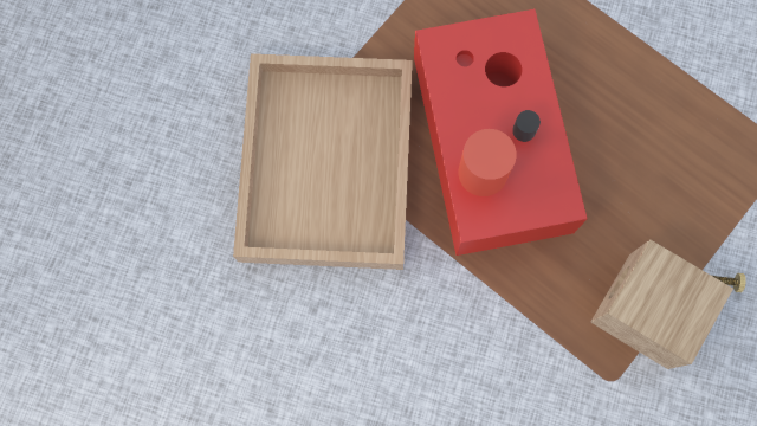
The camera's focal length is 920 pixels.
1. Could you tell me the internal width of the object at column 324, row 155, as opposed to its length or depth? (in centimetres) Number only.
11
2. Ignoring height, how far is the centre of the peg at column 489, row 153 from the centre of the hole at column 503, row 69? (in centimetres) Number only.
8
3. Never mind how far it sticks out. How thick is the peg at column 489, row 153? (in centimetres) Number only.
4
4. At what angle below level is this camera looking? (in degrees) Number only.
77
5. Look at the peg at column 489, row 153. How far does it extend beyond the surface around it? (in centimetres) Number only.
5
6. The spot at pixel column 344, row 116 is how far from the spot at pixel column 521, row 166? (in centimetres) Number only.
15
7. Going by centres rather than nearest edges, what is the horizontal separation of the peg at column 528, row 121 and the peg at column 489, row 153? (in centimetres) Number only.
4
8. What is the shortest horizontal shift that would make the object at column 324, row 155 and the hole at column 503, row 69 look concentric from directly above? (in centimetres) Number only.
14
